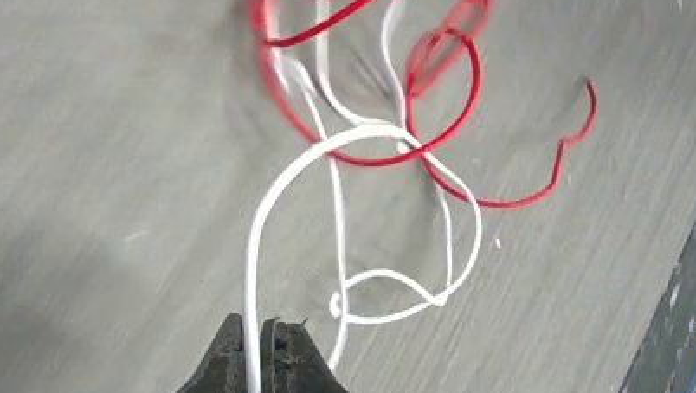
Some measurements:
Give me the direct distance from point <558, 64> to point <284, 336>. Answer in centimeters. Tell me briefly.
Point <558, 64> and point <284, 336> sit about 20.8 cm from each other.

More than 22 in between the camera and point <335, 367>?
no

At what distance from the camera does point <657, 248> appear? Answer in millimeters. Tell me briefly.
The range from the camera to point <657, 248> is 366 mm.

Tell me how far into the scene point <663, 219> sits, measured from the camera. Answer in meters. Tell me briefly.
In this image, the depth of point <663, 219> is roughly 0.368 m.

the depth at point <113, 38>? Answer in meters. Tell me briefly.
From where the picture was taken, point <113, 38> is about 0.176 m away.

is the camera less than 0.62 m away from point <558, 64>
yes

